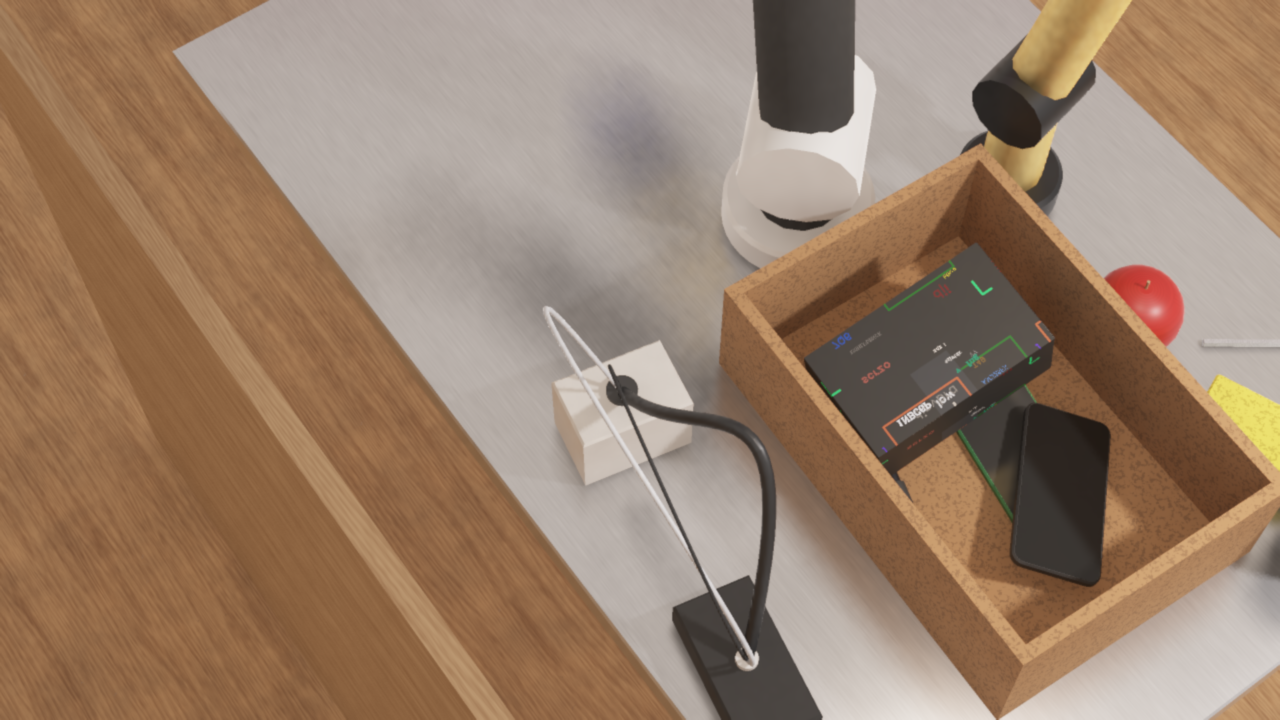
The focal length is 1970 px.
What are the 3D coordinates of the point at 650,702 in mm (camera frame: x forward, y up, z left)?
(2181, -379, -12)

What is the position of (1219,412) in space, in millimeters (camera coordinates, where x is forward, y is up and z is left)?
(1518, -40, -447)

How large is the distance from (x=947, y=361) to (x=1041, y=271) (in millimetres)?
144

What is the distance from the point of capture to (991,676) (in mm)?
1483

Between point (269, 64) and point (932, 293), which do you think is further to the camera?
point (269, 64)

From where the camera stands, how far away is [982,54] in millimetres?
1842

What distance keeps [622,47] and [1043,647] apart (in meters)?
0.724

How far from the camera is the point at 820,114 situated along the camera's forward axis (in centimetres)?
156.2

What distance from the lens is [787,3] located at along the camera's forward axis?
1.448m

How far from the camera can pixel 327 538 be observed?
4.691 feet

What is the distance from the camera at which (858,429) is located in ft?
5.073

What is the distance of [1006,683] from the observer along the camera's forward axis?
57.61 inches

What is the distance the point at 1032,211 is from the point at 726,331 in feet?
0.881

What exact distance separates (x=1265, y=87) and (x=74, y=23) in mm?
1592

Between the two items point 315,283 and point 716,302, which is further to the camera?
point 315,283

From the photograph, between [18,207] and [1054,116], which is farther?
[18,207]

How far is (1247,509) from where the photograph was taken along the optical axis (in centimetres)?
147.7
